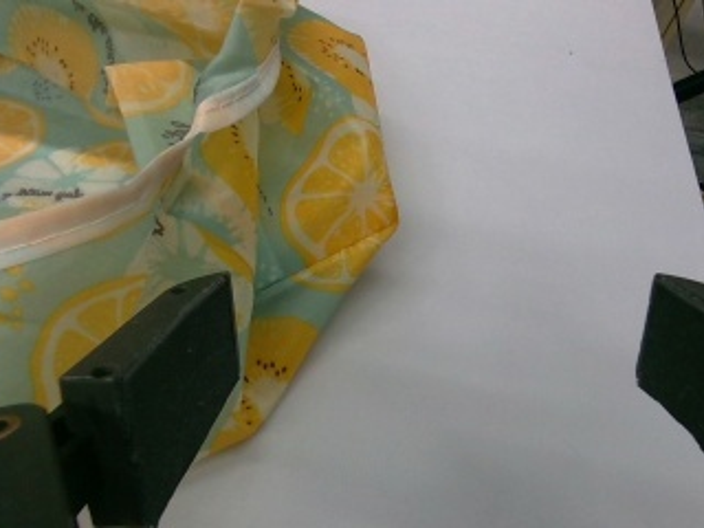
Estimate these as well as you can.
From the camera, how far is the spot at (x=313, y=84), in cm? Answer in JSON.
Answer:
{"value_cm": 15.4}
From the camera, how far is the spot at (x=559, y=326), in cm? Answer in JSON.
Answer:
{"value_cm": 16.4}
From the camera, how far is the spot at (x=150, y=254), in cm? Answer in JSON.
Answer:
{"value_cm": 10.1}
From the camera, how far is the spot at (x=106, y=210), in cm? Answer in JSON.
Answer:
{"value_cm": 9.7}
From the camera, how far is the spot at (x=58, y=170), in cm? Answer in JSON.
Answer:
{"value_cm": 20.4}
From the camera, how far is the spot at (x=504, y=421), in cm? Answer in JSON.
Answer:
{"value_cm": 14.6}
